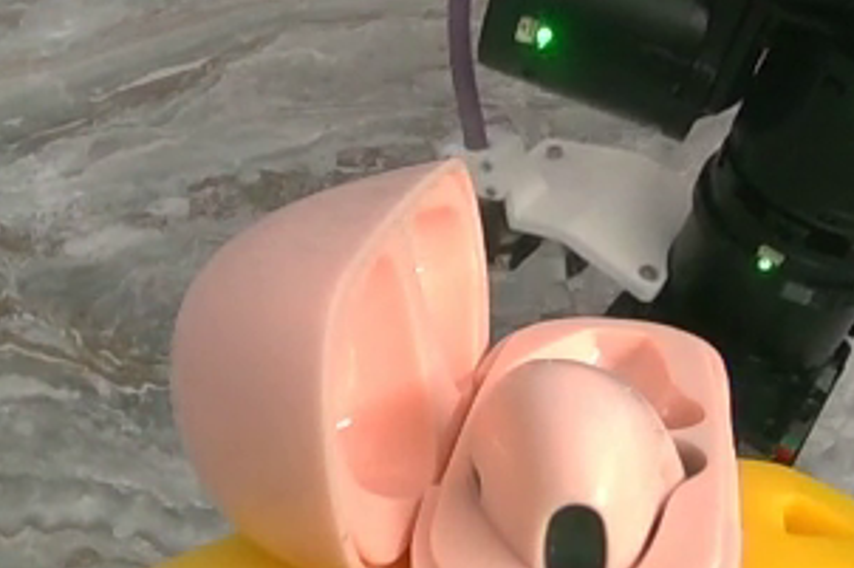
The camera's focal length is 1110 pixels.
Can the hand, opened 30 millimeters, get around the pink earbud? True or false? True.
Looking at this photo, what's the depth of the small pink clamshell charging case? 72 millimeters.
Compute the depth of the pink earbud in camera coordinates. 65 millimeters.
